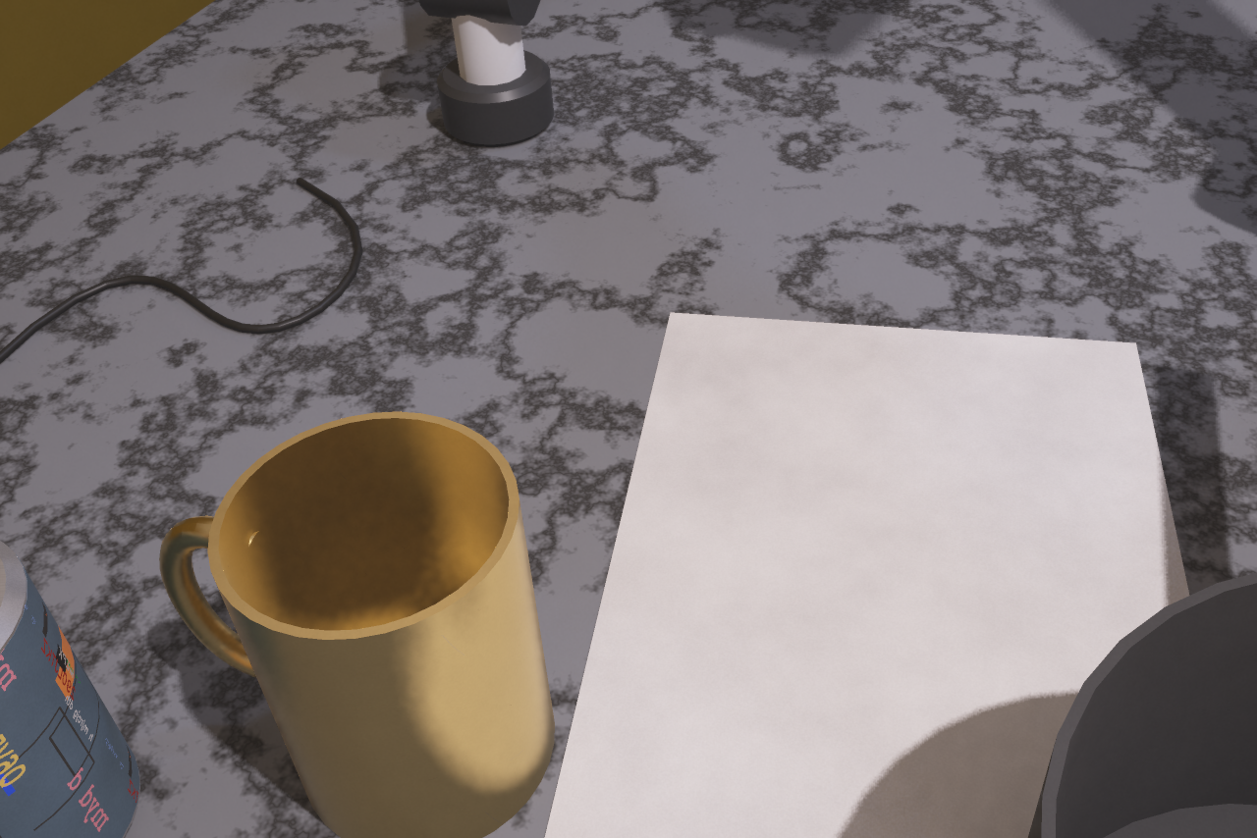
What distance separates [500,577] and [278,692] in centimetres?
7.3

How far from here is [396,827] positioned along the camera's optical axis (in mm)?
381

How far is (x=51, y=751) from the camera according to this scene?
358 millimetres

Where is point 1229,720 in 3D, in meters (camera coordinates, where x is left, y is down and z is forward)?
(-0.177, 0.089, 0.357)

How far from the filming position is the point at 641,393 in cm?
55.7

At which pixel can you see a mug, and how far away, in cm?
(370, 555), 41.9 cm

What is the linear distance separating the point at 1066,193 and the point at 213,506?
470mm

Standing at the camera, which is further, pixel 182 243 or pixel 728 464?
pixel 182 243

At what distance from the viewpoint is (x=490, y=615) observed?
34.0 centimetres

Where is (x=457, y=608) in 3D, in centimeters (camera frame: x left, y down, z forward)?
(4.6, 5.1, 32.6)

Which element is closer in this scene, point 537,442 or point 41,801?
point 41,801

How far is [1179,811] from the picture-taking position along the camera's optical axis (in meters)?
0.388

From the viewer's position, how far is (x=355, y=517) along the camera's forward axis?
1.329 ft

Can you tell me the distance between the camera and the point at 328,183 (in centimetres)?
70.9

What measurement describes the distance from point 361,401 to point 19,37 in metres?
0.393

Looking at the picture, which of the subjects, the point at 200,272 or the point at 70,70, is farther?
the point at 70,70

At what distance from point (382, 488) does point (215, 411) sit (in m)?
0.198

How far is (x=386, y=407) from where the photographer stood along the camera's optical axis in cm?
55.9
